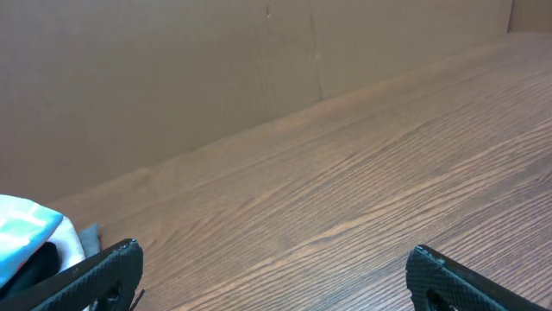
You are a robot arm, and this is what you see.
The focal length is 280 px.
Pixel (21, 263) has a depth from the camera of 10.5 inches.
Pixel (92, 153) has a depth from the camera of 21.2 inches.
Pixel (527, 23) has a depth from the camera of 32.2 inches.
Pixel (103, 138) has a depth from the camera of 21.1 inches.
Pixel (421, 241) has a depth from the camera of 11.5 inches.
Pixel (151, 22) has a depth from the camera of 19.2 inches.
